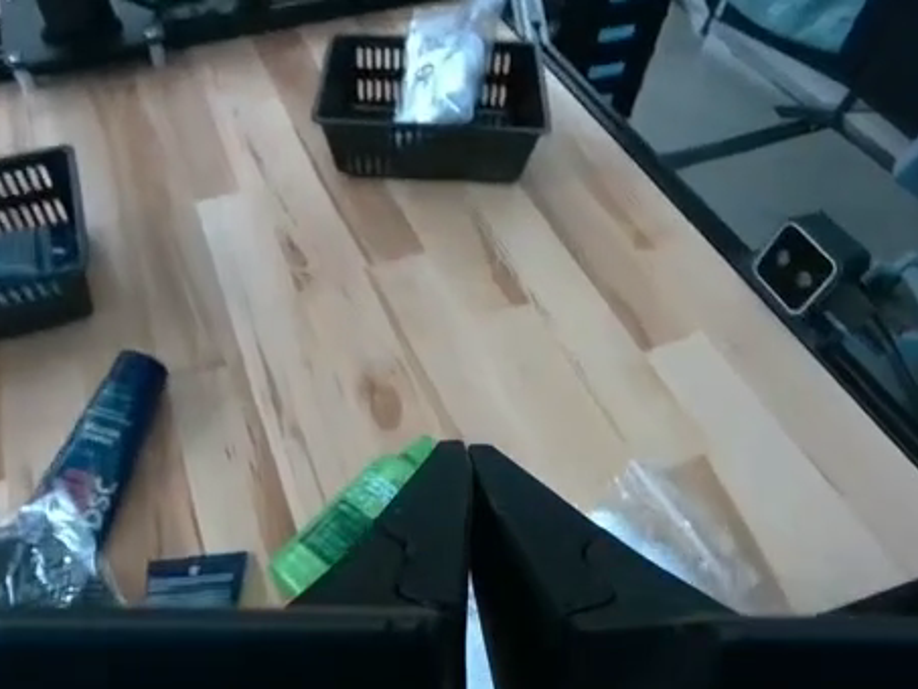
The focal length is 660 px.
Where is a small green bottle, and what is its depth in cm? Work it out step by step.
Position in the image: (333, 533)
Endpoints: (278, 584), (433, 438)
Span in pixels = sqrt((433 - 278)^2 + (584 - 438)^2) = 213 px
Real span ≈ 10.3 cm
Depth = focal length * real span / span in pixels = 660 * 10.3 / 213 = 31.9 cm
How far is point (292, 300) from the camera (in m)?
0.407
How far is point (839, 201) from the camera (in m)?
1.826
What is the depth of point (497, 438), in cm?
35.4
